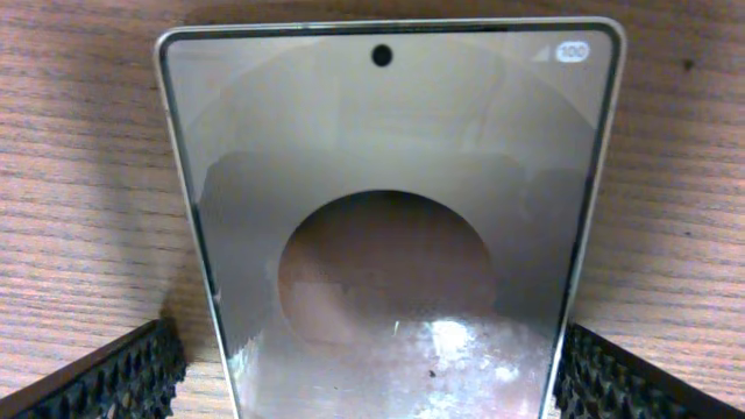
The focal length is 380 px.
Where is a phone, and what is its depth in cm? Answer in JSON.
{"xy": [389, 143], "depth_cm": 6.9}
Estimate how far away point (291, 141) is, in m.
0.069
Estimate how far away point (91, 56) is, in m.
0.072
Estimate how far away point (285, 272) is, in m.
0.080
